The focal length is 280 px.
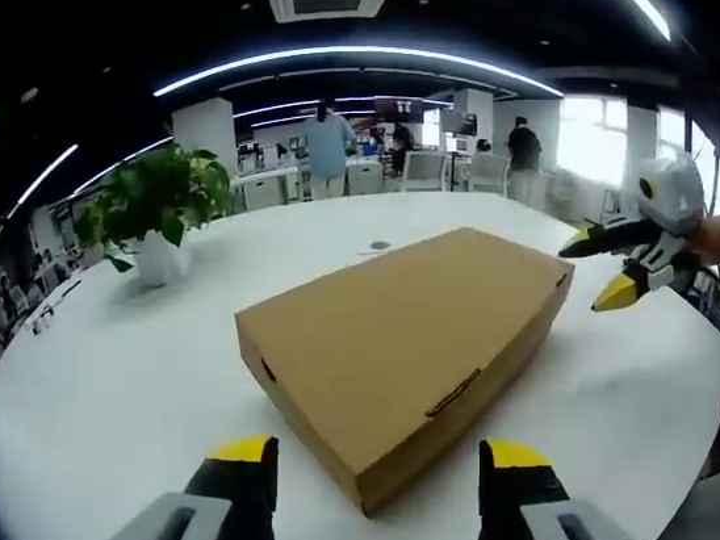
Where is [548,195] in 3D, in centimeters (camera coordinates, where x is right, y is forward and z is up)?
(286.7, 348.5, 129.6)

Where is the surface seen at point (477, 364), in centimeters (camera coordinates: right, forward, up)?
(6.2, 12.9, -4.8)

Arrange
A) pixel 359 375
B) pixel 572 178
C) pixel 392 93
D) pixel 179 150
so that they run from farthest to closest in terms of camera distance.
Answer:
pixel 392 93
pixel 572 178
pixel 179 150
pixel 359 375

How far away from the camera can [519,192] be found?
2937 millimetres

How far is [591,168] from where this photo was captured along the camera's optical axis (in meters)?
3.032

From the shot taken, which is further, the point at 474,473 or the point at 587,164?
the point at 587,164

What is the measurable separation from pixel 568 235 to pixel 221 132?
19.116ft

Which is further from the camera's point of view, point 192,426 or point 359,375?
point 192,426

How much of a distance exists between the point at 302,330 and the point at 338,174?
2.728 meters

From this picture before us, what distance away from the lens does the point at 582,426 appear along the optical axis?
15.6cm

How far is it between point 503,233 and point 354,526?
67.0 cm

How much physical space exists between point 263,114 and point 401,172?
4.800 meters

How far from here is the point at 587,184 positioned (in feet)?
10.314

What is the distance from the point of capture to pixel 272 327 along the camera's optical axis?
172 millimetres

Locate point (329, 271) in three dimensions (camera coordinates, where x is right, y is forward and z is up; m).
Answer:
(-0.052, 0.464, -0.002)

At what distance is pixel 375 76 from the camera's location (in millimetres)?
4493

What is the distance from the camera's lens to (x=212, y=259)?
59.1 cm

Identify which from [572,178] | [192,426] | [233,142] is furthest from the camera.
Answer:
[233,142]

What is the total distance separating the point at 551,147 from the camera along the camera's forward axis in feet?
12.231

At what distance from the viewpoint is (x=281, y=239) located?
646 millimetres

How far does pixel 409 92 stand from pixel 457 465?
6.691 m

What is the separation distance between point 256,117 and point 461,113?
462.6cm
